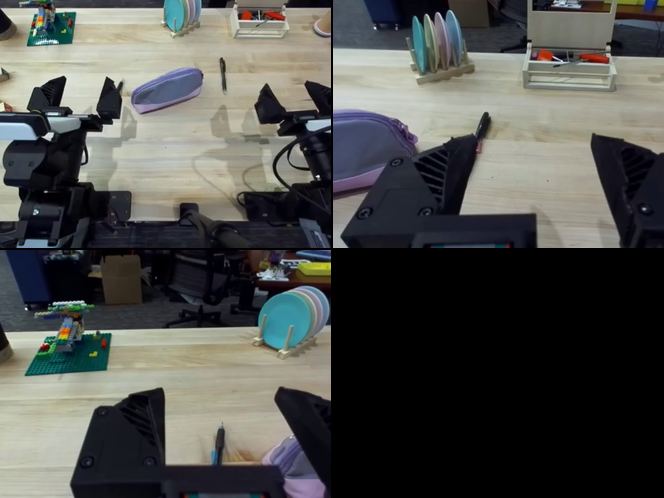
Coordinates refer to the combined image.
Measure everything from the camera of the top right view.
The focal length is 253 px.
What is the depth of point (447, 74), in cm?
55.1
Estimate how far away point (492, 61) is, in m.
0.609
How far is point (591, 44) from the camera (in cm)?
55.4
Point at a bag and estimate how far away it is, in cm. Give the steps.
Pixel: (350, 149)
Edges: (363, 110), (363, 187)
Span in pixels = 187 - 110 = 77 px
True span ≈ 10.2 cm
Depth = focal length × true span / span in pixels = 253 × 10.2 / 77 = 33.5 cm
